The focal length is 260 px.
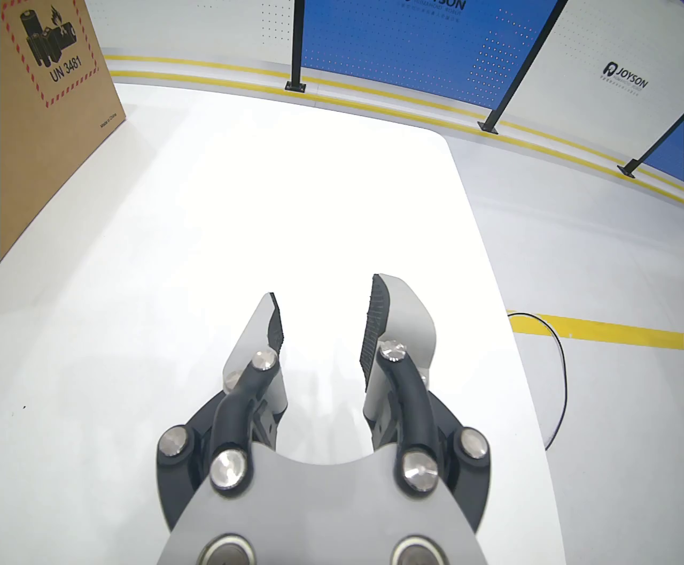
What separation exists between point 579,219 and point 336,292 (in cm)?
205.1

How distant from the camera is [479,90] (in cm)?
176.1

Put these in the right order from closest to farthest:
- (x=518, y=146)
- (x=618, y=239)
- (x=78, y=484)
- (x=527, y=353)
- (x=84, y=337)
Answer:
1. (x=78, y=484)
2. (x=84, y=337)
3. (x=527, y=353)
4. (x=618, y=239)
5. (x=518, y=146)

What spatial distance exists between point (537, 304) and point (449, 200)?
106.6 cm

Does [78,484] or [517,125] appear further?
[517,125]

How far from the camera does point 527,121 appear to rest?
191.2 cm

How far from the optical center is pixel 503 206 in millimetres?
1454

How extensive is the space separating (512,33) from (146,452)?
8.075ft

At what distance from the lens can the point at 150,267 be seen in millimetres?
231

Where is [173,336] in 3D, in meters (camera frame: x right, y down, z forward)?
(-0.126, 0.039, 0.201)

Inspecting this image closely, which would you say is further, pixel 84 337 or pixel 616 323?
pixel 616 323

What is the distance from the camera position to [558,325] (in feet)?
3.364

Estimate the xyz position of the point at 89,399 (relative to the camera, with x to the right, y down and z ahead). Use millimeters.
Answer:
(-168, 76, 171)

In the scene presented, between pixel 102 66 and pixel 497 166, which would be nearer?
pixel 102 66

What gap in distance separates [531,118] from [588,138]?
1.903 ft

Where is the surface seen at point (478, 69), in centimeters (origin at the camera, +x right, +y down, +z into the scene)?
(97.5, -149.3, 164.4)

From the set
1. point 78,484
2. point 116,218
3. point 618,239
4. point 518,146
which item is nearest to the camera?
point 78,484

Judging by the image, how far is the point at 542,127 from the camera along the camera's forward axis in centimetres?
194.2

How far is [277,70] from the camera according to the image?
1756 mm

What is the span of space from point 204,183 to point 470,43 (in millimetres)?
2158

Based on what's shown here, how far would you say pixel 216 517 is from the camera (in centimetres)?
5.0

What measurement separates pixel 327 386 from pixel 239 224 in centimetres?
18.3

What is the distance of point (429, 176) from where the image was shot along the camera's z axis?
0.356 meters
